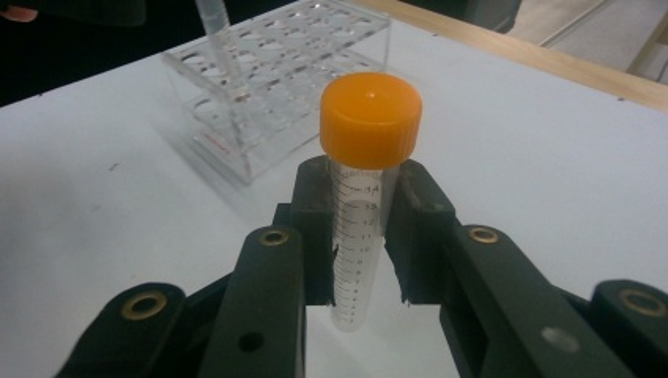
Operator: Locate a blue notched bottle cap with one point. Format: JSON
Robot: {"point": null}
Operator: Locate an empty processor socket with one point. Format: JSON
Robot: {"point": null}
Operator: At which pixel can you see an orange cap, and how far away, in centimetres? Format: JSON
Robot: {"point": [371, 117], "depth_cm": 5.9}
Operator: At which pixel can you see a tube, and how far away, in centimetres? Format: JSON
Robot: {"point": [361, 227], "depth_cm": 8.7}
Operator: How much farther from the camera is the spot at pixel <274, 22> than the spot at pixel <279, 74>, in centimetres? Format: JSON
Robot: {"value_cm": 5.1}
